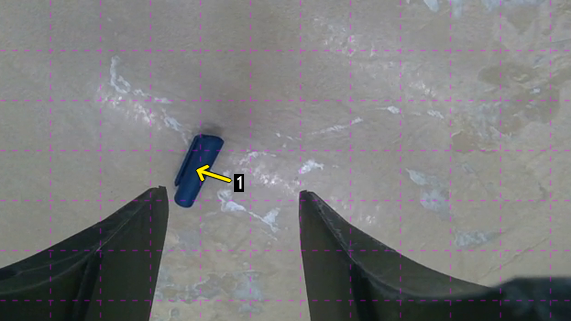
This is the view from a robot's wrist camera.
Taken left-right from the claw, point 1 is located 1.9 centimetres left.
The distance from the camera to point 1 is 20.0 centimetres.
